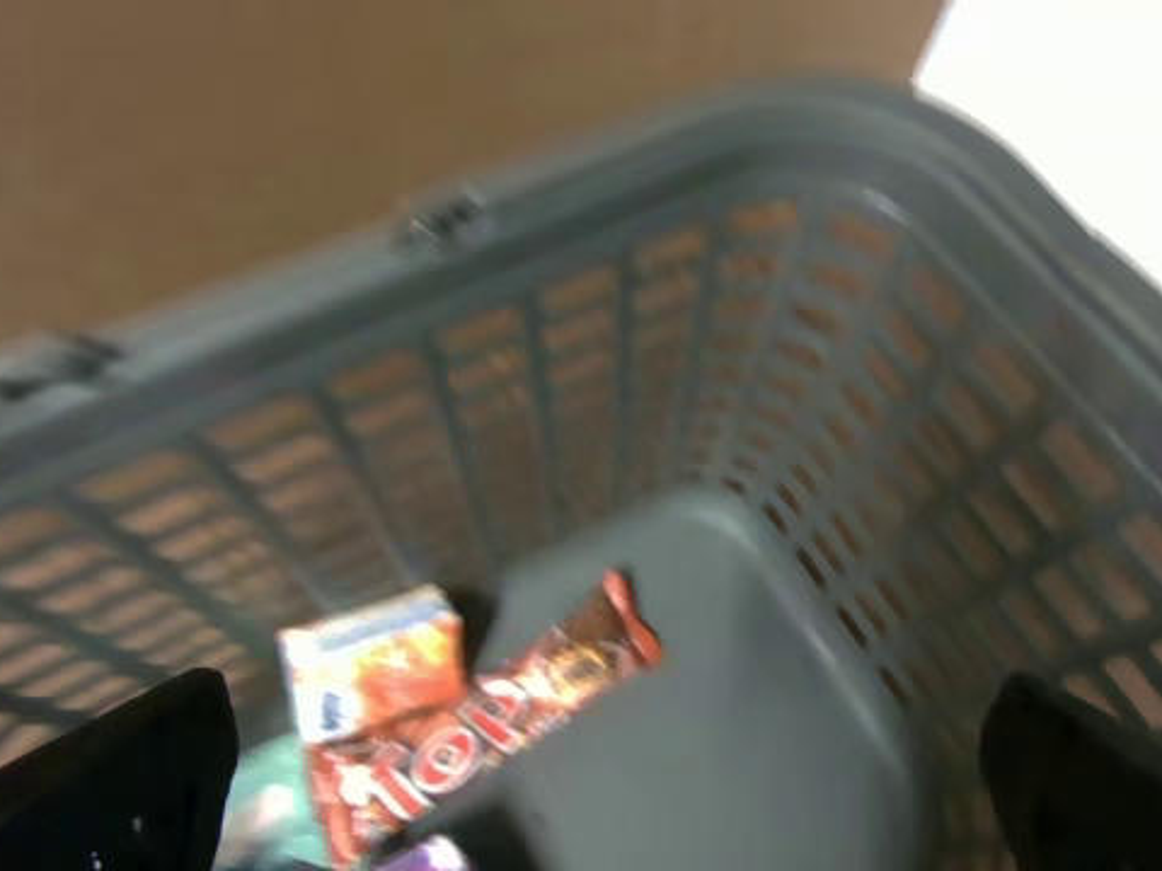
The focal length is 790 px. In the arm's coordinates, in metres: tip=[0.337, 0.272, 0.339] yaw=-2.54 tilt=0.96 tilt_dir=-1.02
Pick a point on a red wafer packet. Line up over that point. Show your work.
Red wafer packet: pixel (386, 773)
Spot straight below the gripper: (558, 829)
Error right in the picture ≈ -0.076 m
Error up in the picture ≈ 0.020 m
Picture right, in the arm's axes = (cos(yaw), sin(yaw)) = (cos(-2.54), sin(-2.54)) = (-0.824, -0.566)
Picture up, in the arm's axes = (-sin(yaw), cos(yaw)) = (0.566, -0.824)
Move = error right × picture right + error up × picture up = -0.076 × (-0.824, -0.566) + 0.020 × (0.566, -0.824) = (0.074, 0.027) m
Target = tip + move = (0.337, 0.272) + (0.074, 0.027) = (0.411, 0.299) m
Length of the move = √(0.074² + 0.027²) = 0.079 m
Already lined up (within 0.02 m)? 0.079 ≥ 0.02, so no
